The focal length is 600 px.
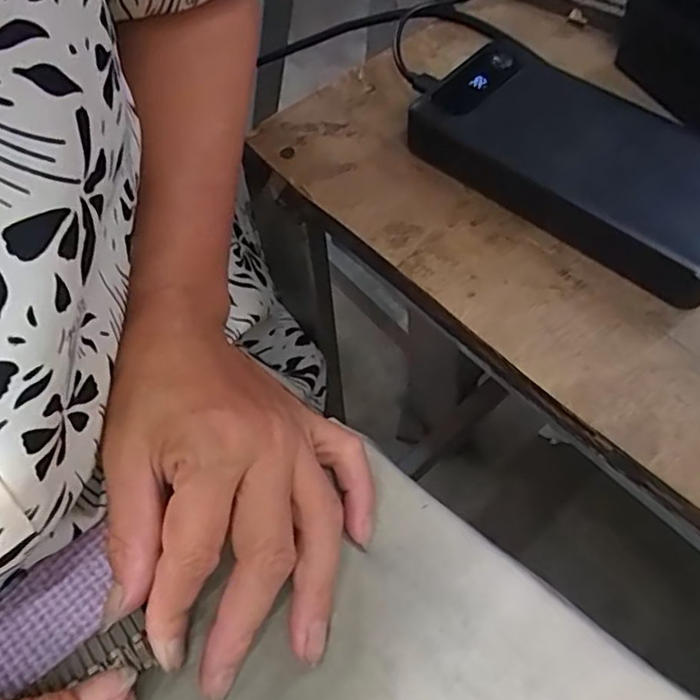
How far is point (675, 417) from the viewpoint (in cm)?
22.4

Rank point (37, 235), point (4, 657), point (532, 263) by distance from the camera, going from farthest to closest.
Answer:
point (532, 263) → point (4, 657) → point (37, 235)

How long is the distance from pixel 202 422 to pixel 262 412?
0.88 inches

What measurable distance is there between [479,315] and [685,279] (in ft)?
0.26

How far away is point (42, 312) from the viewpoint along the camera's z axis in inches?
6.60

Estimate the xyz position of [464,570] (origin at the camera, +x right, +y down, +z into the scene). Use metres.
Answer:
(0.043, 0.083, 0.229)

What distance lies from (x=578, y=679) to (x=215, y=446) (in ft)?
0.48

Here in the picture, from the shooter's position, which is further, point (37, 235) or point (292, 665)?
point (292, 665)

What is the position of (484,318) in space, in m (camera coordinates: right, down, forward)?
(0.056, -0.013, 0.249)

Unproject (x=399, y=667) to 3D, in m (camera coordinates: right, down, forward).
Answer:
(0.017, 0.109, 0.209)

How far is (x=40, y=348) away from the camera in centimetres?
17.0

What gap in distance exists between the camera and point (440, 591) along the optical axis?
0.22 metres

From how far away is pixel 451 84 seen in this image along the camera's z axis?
29.9cm

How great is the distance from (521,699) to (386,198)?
0.21m

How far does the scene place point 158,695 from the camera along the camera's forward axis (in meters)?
0.21

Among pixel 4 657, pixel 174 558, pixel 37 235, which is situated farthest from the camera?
pixel 4 657

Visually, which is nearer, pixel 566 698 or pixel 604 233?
pixel 566 698

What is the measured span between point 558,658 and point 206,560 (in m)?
0.13

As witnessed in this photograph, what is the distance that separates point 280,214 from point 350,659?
0.718 feet

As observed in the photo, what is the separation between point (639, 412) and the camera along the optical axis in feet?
0.74

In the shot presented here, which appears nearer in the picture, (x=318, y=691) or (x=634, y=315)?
(x=318, y=691)

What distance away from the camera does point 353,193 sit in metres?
0.29

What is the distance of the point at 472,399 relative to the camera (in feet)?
2.87
